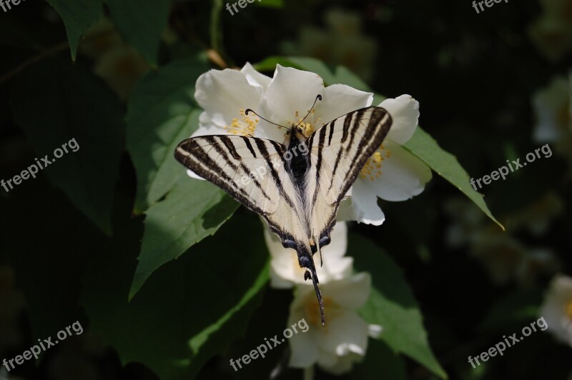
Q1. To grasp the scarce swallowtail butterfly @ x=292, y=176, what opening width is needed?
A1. Roughly 55 millimetres.

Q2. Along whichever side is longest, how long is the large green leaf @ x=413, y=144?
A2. It measures roughly 83 millimetres.

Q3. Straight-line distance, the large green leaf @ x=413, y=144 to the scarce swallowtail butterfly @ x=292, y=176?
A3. Approximately 37 millimetres.

